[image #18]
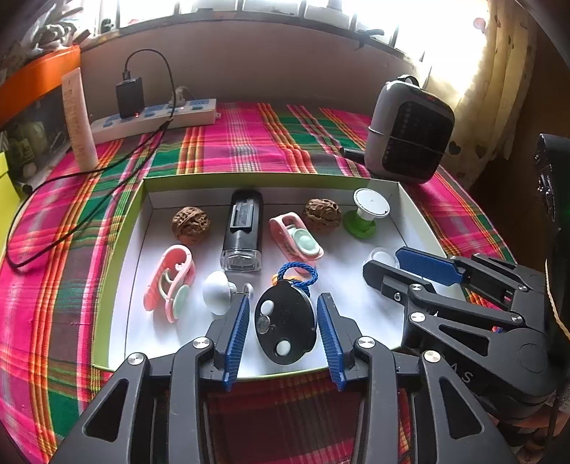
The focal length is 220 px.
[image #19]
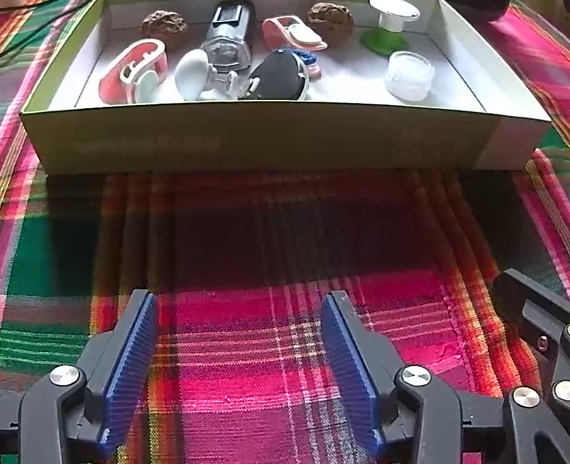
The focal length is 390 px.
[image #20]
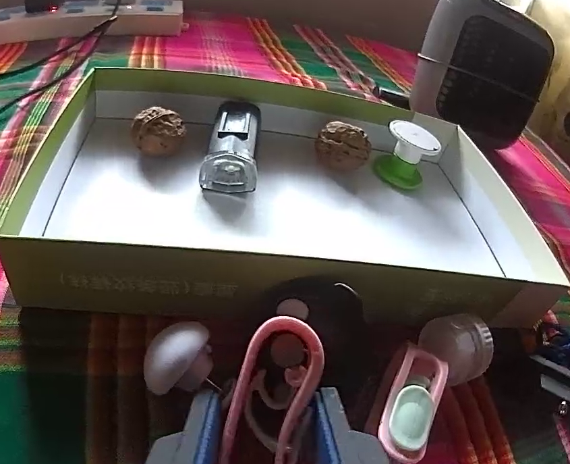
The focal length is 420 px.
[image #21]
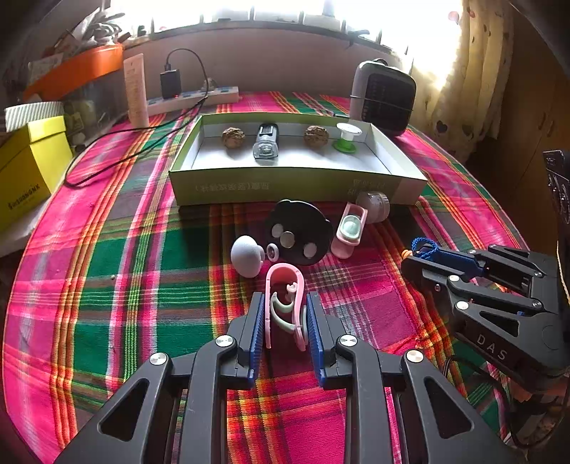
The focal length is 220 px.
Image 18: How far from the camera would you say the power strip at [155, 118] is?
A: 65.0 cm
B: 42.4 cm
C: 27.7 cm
C: 27.7 cm
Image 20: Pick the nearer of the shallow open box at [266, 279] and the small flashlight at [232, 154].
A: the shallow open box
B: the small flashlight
A: the shallow open box
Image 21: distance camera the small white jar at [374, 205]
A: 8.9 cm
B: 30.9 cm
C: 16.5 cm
C: 16.5 cm
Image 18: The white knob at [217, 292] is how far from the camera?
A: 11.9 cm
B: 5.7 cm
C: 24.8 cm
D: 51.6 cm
A: 11.9 cm
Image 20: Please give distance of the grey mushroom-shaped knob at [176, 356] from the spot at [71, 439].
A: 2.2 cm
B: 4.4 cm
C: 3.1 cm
B: 4.4 cm
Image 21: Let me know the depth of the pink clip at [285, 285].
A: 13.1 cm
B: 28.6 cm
A: 13.1 cm
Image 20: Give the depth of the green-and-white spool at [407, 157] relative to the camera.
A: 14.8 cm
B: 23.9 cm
B: 23.9 cm
